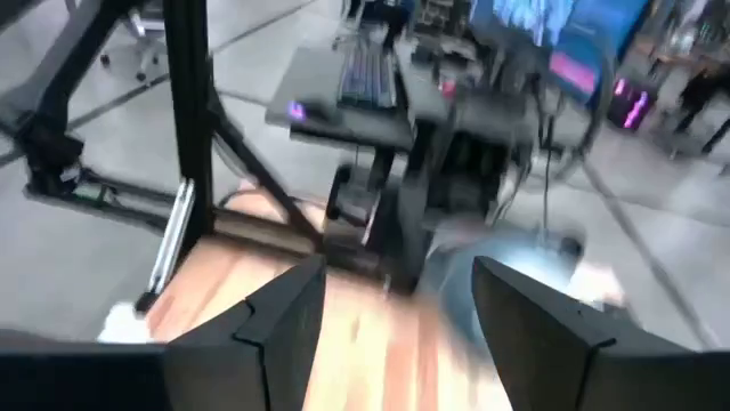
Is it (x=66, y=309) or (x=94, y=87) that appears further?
(x=94, y=87)

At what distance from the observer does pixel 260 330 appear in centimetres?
6.2

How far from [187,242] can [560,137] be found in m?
0.860

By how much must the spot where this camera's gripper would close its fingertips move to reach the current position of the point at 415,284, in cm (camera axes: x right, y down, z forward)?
(7.2, 10.7, 48.8)

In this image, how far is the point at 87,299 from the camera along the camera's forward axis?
4.136 ft

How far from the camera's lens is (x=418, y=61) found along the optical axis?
1.075 meters

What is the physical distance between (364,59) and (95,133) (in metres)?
1.739

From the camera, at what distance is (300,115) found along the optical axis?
0.828 meters

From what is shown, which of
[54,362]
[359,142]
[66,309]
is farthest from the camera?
[66,309]

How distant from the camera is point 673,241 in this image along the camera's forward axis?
8.716 feet

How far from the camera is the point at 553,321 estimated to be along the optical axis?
0.220 feet

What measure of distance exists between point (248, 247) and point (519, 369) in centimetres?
56.1

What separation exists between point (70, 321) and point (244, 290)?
1.068 m

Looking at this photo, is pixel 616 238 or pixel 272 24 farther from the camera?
pixel 272 24

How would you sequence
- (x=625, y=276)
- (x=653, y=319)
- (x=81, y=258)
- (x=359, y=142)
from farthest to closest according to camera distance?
(x=625, y=276) > (x=653, y=319) > (x=81, y=258) > (x=359, y=142)

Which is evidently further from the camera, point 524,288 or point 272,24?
point 272,24

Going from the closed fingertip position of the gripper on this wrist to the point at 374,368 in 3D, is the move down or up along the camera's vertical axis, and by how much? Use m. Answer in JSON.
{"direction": "down", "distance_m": 0.195}

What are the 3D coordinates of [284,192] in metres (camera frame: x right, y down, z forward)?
(-0.115, -0.021, 0.530)

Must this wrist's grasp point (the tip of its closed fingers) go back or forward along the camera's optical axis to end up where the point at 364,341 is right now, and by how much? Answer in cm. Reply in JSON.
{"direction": "forward", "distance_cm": 40.4}

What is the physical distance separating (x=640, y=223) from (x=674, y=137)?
6.382 ft

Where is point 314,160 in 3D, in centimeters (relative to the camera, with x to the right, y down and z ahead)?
(-30.9, -28.6, 226.9)

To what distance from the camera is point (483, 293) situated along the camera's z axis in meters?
0.097

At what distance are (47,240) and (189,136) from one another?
1369mm

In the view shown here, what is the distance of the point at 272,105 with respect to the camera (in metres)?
0.834

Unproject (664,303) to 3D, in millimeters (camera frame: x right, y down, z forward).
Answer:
(1731, 554, 2108)

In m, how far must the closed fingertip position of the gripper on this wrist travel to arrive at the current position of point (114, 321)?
0.434

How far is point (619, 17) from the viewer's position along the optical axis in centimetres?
60.4
